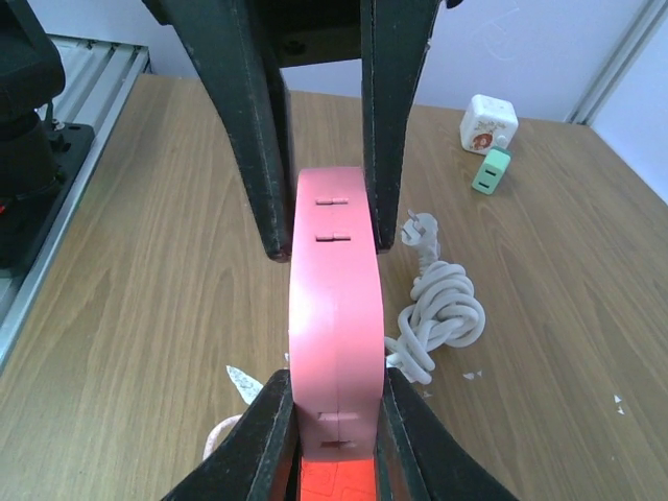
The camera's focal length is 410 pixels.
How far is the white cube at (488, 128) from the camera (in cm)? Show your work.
Real span ≈ 7.3 cm
Edge pixels: (482, 154), (496, 98)
Span in the image = √((496 − 482)² + (154 − 98)²) = 58 px
Depth = focal length × real span ÷ span in the image = 410 × 7.3 ÷ 58 = 51.6 cm
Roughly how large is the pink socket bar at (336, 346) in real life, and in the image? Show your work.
Real span ≈ 6.7 cm
Edge pixels: (336, 167), (336, 460)
Span in the image = 460 − 167 = 293 px
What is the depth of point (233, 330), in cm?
30.4
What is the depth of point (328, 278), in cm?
7.7
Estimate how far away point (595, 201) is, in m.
0.52
